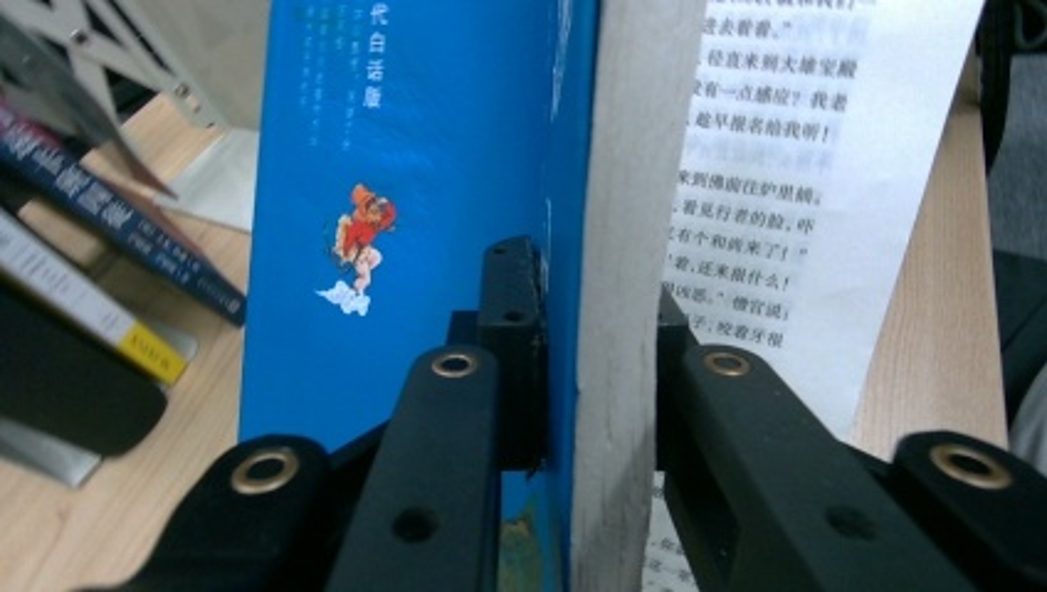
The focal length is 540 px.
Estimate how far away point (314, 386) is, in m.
0.16
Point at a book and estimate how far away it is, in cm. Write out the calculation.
Position in the image: (33, 267)
Edge pixels: (69, 319), (95, 287)
Size in pixels = √((95 - 69)² + (319 - 287)²) = 41 px
True size ≈ 1.6 cm
Distance = focal length · true size / size in pixels = 540 · 1.6 / 41 = 21.1 cm
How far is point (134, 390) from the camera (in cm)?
24.9
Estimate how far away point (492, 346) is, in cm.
8.4
